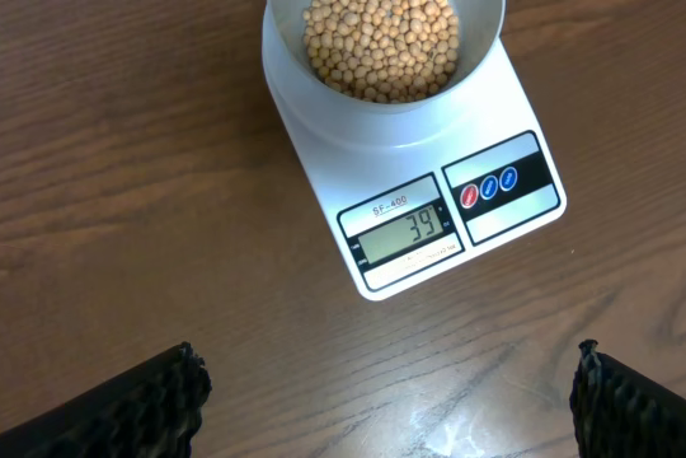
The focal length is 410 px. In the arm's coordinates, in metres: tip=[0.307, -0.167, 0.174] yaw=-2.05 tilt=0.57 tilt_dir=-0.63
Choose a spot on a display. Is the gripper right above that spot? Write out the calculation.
Display: pixel (413, 228)
Spot straight below the gripper: (366, 308)
Error right in the picture ≈ 0.028 m
Error up in the picture ≈ 0.052 m
Picture right, in the arm's axes = (cos(yaw), sin(yaw)) = (cos(-2.05), sin(-2.05)) = (-0.461, -0.887)
Picture up, in the arm's axes = (-sin(yaw), cos(yaw)) = (0.887, -0.461)
Move = error right · picture right + error up · picture up = 0.028 · (-0.461, -0.887) + 0.052 · (0.887, -0.461) = (0.033, -0.049) m
Goal = tip + move = (0.307, -0.167) + (0.033, -0.049) = (0.340, -0.216) m
Length of the move = √(0.033² + (-0.049)²) = 0.059 m
Lined up (within 0.02 m)? 0.059 ≥ 0.02, so no
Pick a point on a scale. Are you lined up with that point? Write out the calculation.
Scale: pixel (433, 177)
Spot straight below the gripper: (366, 308)
Error right in the picture ≈ 0.041 m
Error up in the picture ≈ 0.084 m
Picture right, in the arm's axes = (cos(yaw), sin(yaw)) = (cos(-2.05), sin(-2.05)) = (-0.461, -0.887)
Picture up, in the arm's axes = (-sin(yaw), cos(yaw)) = (0.887, -0.461)
Move = error right · picture right + error up · picture up = 0.041 · (-0.461, -0.887) + 0.084 · (0.887, -0.461) = (0.056, -0.075) m
Goal = tip + move = (0.307, -0.167) + (0.056, -0.075) = (0.363, -0.242) m
Length of the move = √(0.056² + (-0.075)²) = 0.094 m
Lined up (within 0.02 m)? 0.094 ≥ 0.02, so no
